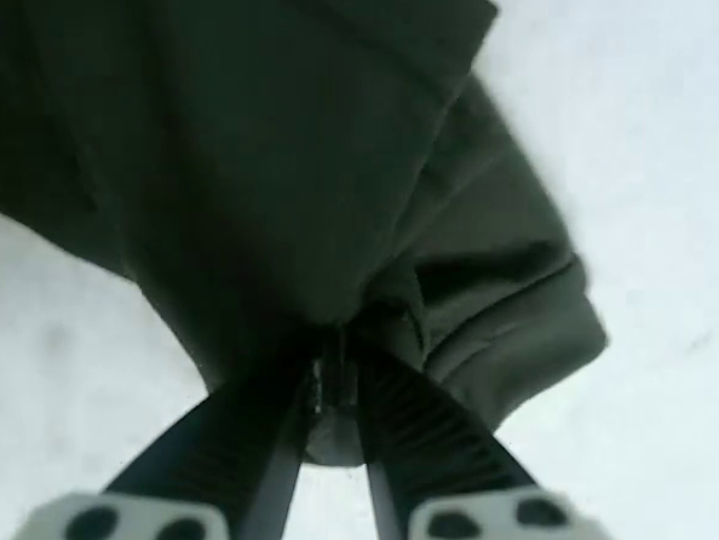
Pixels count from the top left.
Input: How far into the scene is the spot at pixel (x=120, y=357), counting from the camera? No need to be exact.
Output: Its depth is about 16 cm.
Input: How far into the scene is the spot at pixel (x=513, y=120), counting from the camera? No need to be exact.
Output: Its depth is about 13 cm.
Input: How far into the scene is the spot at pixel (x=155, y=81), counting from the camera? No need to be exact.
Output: Its depth is about 13 cm.
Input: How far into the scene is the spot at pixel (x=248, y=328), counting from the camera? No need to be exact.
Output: Its depth is about 14 cm.
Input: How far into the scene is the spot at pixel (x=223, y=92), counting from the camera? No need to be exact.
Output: Its depth is about 13 cm.
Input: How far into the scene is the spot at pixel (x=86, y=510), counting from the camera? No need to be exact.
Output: Its depth is about 7 cm.
